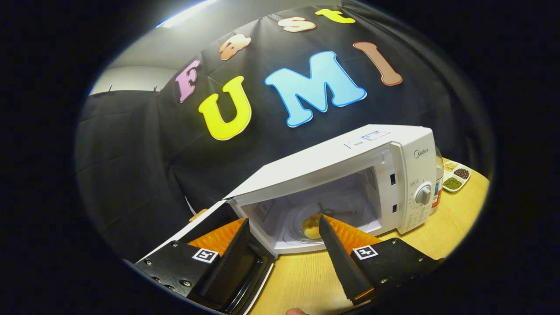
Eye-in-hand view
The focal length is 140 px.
(1) Please give distance of the surface at (289, 118) from the surface at (238, 215). Answer in metres. Digits only.
Solution: 0.464
(2) Which object has the greater depth, the surface at (333, 163) or the surface at (292, 239)?
Solution: surface at (292, 239)
(3) Which object lies further away from the lens, the surface at (350, 255) or the surface at (389, 232)?
Solution: surface at (389, 232)
(4) the depth at the surface at (289, 118) (metres)? Digits only.
Solution: 0.561
